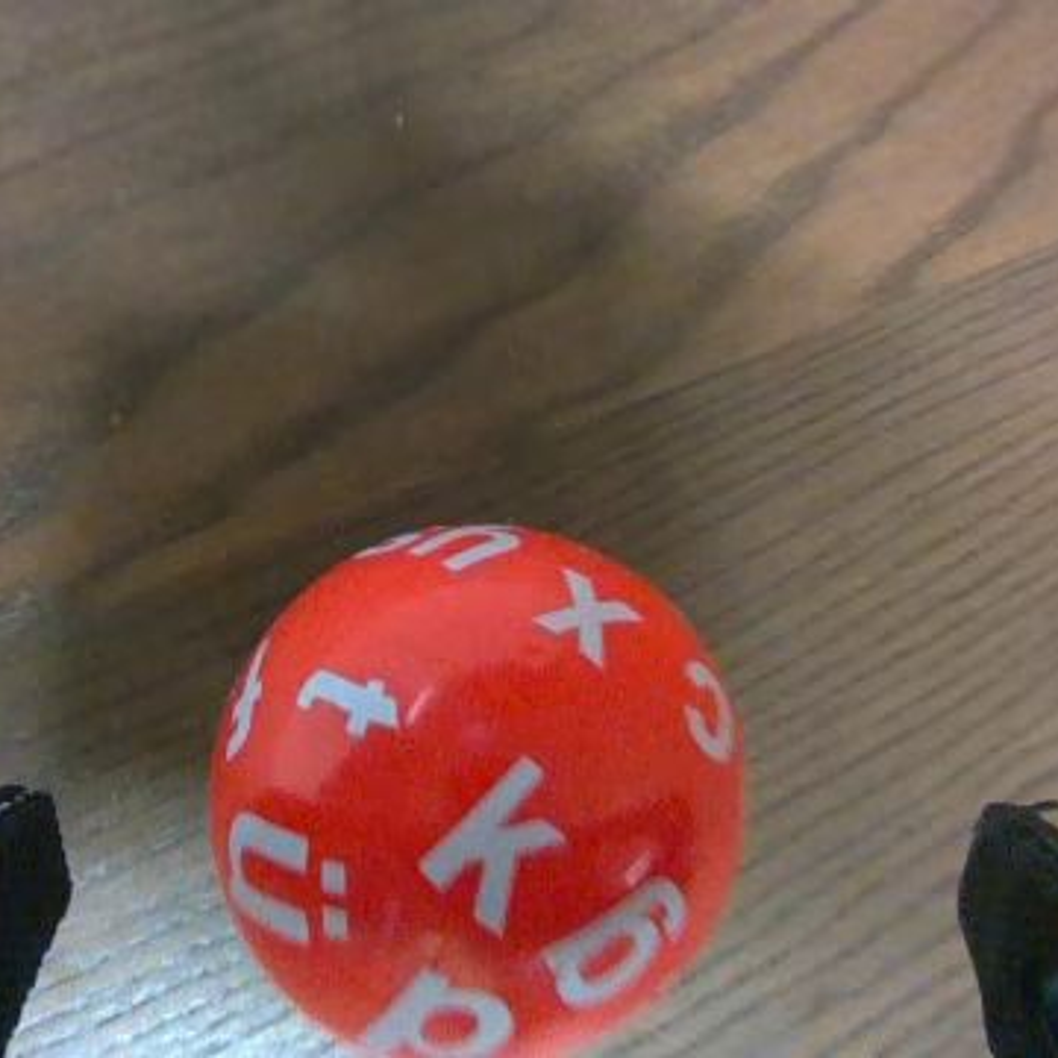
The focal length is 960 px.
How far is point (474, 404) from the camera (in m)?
0.16
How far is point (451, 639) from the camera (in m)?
0.10
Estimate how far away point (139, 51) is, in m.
0.16
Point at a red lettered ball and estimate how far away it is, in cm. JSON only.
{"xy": [480, 809], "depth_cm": 8.7}
